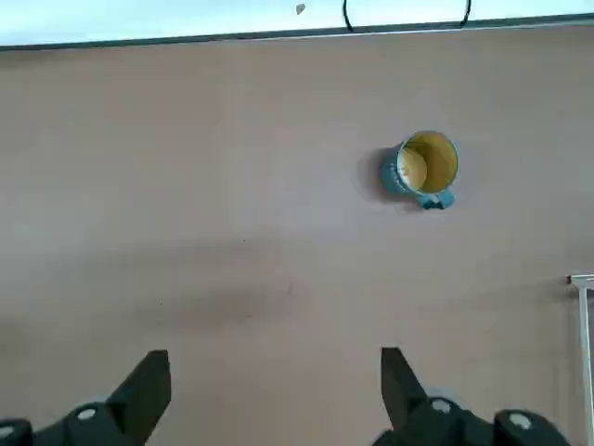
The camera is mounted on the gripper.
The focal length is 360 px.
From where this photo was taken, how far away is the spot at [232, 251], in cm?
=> 53.7
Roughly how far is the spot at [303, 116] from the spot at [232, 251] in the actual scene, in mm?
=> 227
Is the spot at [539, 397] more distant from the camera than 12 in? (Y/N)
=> Y.
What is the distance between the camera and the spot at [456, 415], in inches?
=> 3.6
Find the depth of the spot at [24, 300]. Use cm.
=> 52.7
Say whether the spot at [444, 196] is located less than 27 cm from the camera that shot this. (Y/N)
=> N.
